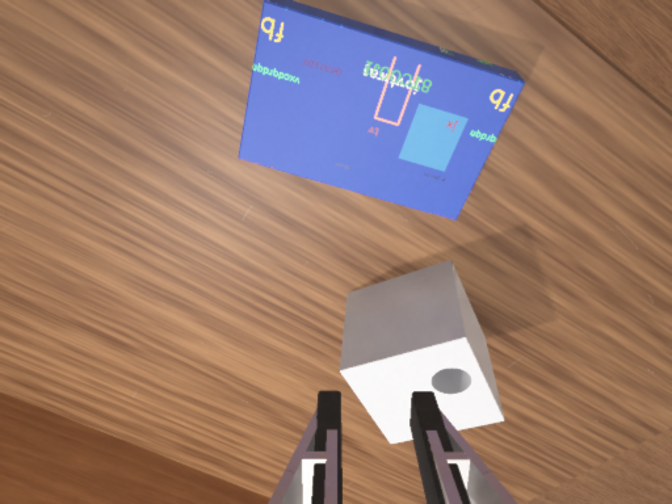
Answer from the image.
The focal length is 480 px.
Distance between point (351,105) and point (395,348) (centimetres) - 14.0 centimetres
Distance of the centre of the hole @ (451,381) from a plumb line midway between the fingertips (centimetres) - 13.7 centimetres
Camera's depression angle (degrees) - 54 deg
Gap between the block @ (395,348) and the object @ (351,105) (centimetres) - 4.4 centimetres
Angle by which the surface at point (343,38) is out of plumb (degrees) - 90 deg
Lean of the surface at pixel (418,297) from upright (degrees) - 0 deg
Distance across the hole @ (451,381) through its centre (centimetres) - 2.4 centimetres
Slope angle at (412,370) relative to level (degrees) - 0 deg
